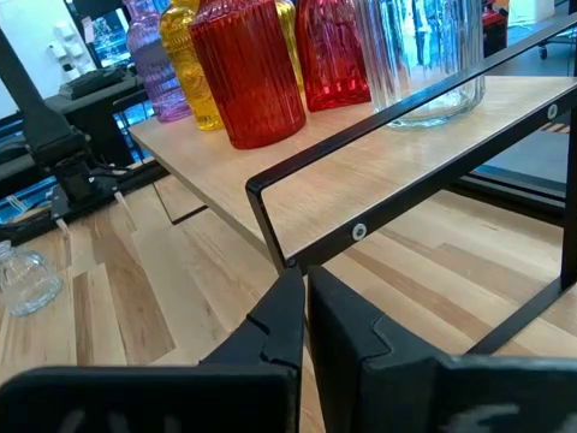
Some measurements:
Tell me the distance from the camera to the spot at pixel x=516, y=380. Give it in centimeters.
3.6 centimeters.

Who's closer to the camera, the spot at pixel x=142, y=212 or the spot at pixel x=385, y=262?
The spot at pixel x=385, y=262.

Depth to the spot at pixel x=292, y=119, please. Give it in centimeters.
27.7 centimeters.

Quick one: depth of the spot at pixel x=42, y=393? Give it in centimeters.
3.4 centimeters.

Estimate the true distance between the spot at pixel x=516, y=380 and the spot at pixel x=292, y=119. Give it in centimeters.
25.5 centimeters.

Estimate the true distance between the spot at pixel x=385, y=262 and the spot at pixel x=42, y=393. Give it in centimeters.
34.7 centimeters.

